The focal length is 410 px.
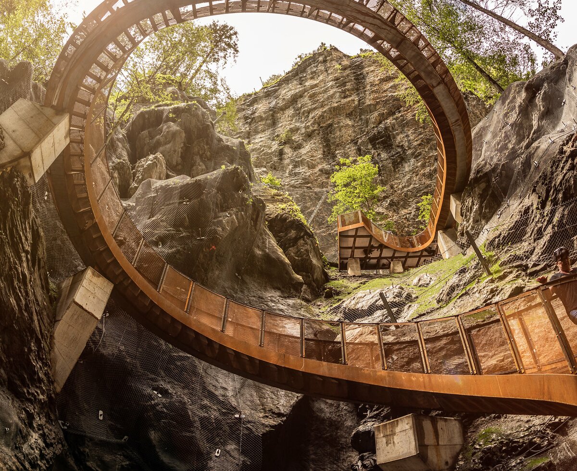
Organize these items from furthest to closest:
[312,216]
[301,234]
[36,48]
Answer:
[312,216] > [301,234] > [36,48]

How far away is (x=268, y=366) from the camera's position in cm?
1138

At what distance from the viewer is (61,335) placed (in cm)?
965

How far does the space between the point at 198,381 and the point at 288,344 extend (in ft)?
13.1

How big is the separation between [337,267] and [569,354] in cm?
2350

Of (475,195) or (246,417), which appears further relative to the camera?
(475,195)

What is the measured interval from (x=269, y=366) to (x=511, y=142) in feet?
42.9

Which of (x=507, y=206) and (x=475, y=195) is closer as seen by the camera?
(x=507, y=206)

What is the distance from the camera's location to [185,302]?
38.0ft

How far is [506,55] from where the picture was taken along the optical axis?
2450 centimetres

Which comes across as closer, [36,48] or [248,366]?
[248,366]

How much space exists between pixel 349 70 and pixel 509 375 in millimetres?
43343

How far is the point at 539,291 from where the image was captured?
6.75 metres

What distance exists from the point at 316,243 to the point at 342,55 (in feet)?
105

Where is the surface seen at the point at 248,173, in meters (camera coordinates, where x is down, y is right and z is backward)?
(-3.64, -2.37, -24.42)

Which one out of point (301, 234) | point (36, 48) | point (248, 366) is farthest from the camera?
point (301, 234)

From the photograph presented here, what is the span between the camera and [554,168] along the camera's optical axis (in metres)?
12.7

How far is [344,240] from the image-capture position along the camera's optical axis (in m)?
25.0

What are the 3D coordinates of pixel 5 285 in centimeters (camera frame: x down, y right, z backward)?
(91, -512, -749)

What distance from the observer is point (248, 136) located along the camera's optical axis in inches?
1843

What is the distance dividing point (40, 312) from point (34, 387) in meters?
1.68

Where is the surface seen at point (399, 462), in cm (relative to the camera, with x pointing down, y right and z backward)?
(534, 260, -973)

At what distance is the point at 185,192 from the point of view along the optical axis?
1688 centimetres
